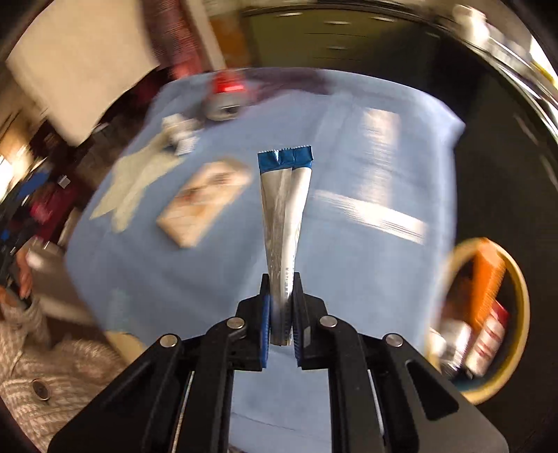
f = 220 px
At what distance from the camera does the blue tablecloth @ (348,265) appear? Answer: 18.8 cm
From this vantage point, how far off is point (159,94)? Answer: 45.6 cm
depth of point (417,78) Answer: 107.7 cm
Checking: how far is point (417,78) from point (256,348)? Answer: 192.6 cm
When you look at this photo, can you tell me which of the two, point (450,136) or point (256,348), is positioned farther away from the camera that took it? Answer: point (450,136)
More than 60 cm between the camera and point (419,108)? Answer: no
Let me know the depth of point (215,112). Answer: 30.5 cm
